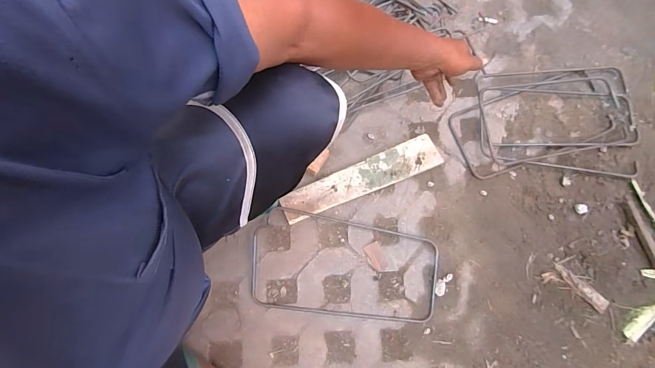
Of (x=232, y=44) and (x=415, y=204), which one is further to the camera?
(x=415, y=204)

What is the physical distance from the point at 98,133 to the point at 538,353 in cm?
78.1

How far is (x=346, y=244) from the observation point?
690 mm

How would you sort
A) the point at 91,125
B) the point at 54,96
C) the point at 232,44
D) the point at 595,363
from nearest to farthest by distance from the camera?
the point at 54,96 < the point at 91,125 < the point at 232,44 < the point at 595,363

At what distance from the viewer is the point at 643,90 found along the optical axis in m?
0.771

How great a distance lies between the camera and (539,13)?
817 mm

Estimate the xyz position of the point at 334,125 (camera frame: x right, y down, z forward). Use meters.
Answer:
(0.008, -0.067, 0.389)

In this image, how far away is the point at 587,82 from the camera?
0.764m

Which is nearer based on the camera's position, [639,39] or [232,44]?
[232,44]

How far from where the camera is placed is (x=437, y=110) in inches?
30.12

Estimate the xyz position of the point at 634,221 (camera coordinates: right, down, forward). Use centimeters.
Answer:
(63.7, 7.8, 70.6)

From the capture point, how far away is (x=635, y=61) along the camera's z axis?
78.8 cm

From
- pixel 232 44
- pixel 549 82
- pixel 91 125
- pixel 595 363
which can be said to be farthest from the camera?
pixel 549 82

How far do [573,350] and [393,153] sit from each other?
0.509 metres

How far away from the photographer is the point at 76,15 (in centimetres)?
16.2

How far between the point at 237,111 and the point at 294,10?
0.116 meters

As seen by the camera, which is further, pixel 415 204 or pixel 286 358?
pixel 415 204

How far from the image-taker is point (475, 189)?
0.724 meters

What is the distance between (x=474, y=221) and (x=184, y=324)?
0.570 meters

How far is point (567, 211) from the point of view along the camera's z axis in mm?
715

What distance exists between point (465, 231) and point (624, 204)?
34.7 centimetres

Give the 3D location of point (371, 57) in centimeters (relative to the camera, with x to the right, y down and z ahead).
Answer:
(5.5, -15.6, 41.9)

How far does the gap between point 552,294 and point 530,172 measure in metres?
0.252
